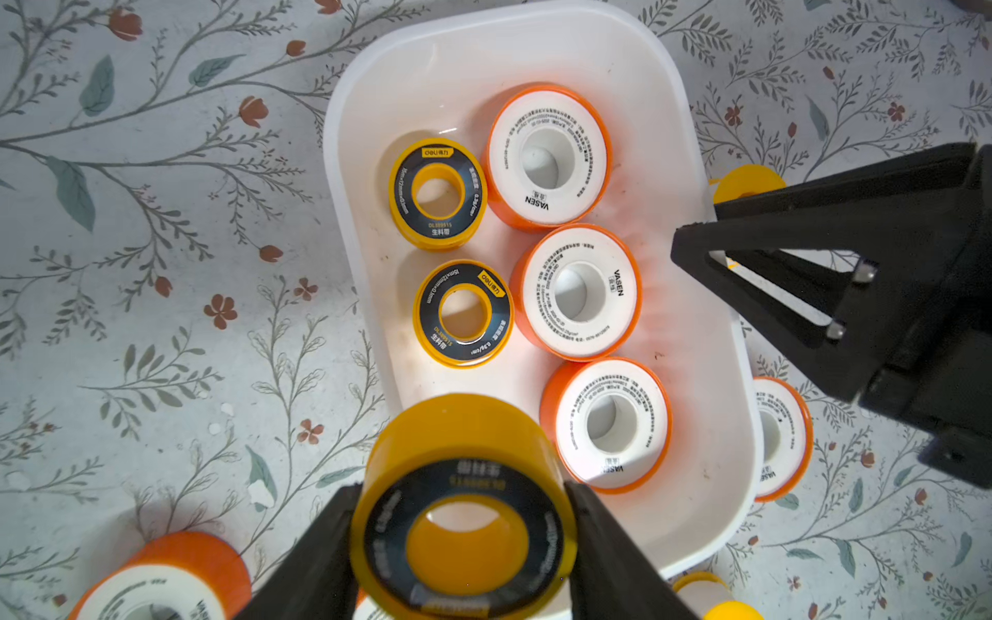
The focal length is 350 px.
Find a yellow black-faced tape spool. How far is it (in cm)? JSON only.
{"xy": [463, 448], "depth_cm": 7.6}
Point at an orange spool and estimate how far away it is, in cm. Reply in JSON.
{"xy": [187, 573], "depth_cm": 16.8}
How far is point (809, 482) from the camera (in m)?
0.247
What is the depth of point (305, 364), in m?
0.199
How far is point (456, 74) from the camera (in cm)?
17.6
